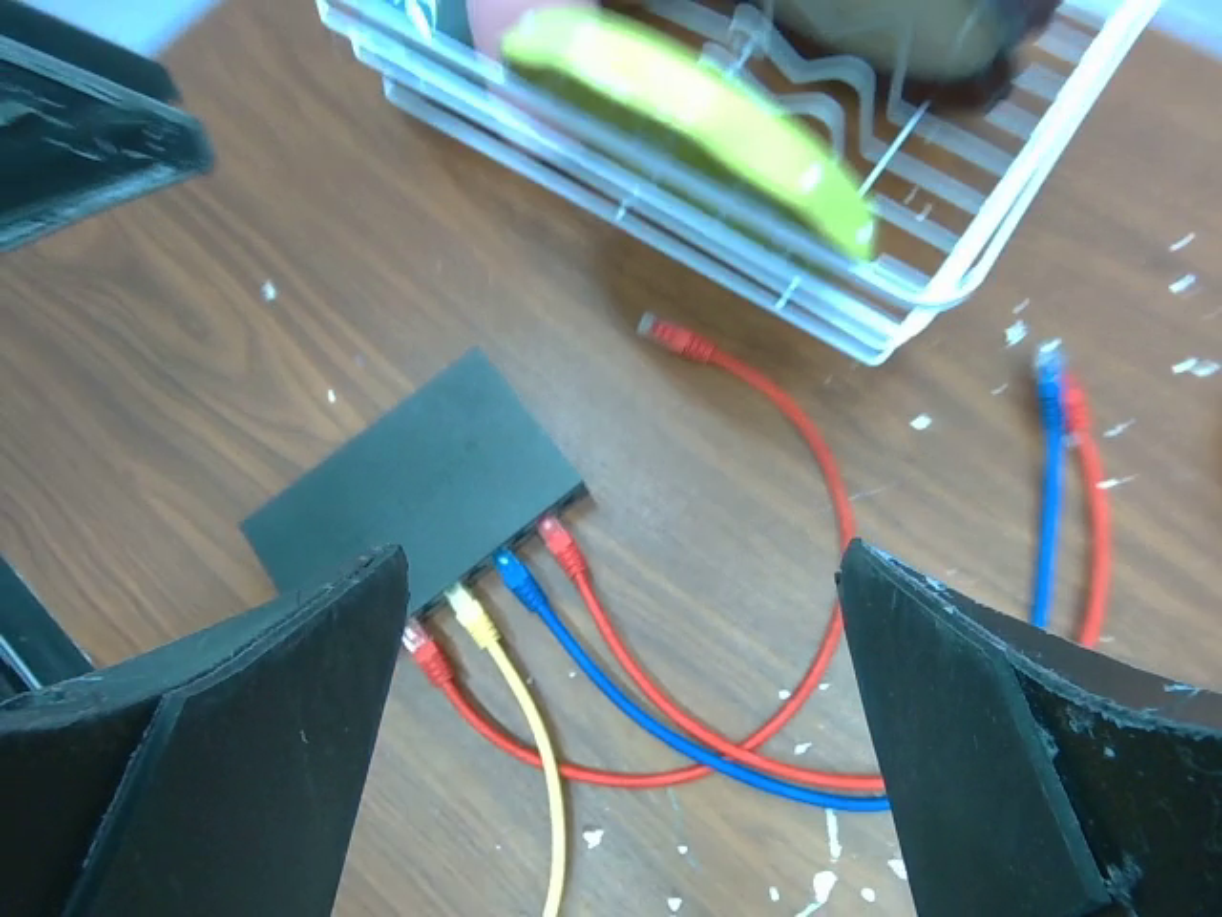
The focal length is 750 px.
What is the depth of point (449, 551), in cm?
37.9
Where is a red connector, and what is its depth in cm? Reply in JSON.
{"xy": [422, 648], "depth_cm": 37.5}
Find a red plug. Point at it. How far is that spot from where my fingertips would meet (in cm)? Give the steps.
Where the fingertips would meet: pixel (619, 561), depth: about 14.9 cm
Red plug: pixel (663, 333), depth: about 42.7 cm
Forward = object depth - fingertip depth = 42.7 - 14.9 = 27.8 cm
Right of the fingertips: about 2.2 cm
Down from the fingertips: about -9.6 cm
Total distance = sqrt(forward^2 + right^2 + down^2) = sqrt(27.8^2 + 2.2^2 + (-9.6)^2) = 29.5 cm
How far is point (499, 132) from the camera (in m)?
0.470
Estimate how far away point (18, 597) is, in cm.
42.4
